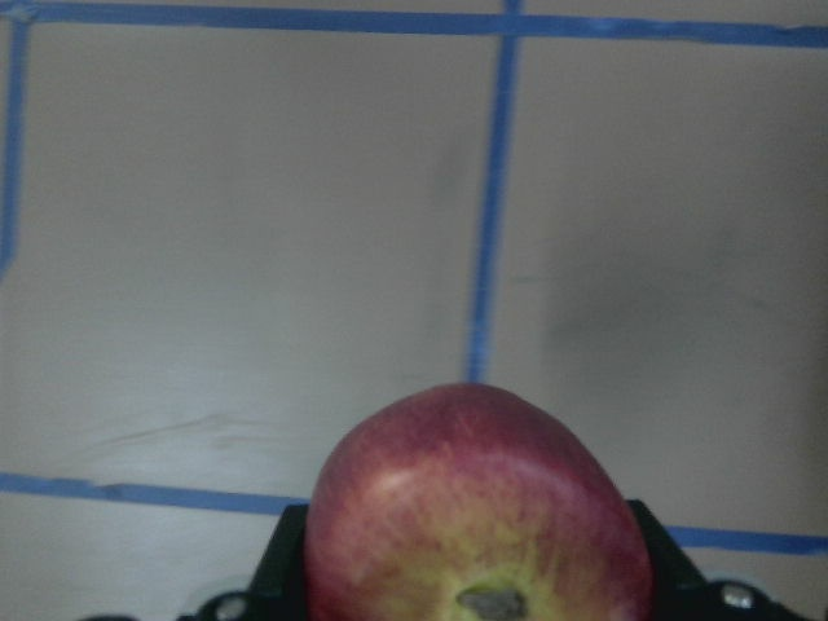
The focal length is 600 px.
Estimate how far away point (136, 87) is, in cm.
29.8
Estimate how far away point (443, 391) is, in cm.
14.7
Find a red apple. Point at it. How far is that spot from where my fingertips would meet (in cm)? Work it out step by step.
Where the fingertips would meet: at (460, 527), depth ≈ 16.0 cm
Red apple: at (461, 507), depth ≈ 12.0 cm
Ahead = object depth − fingertip depth = 12.0 − 16.0 = -4.0 cm
Right of the fingertips ≈ -0.3 cm
Down from the fingertips ≈ -1.8 cm
Distance = √(ahead² + right² + down²) = √((-4.0)² + (-0.3)² + (-1.8)²) = 4.4 cm
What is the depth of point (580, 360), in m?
0.293
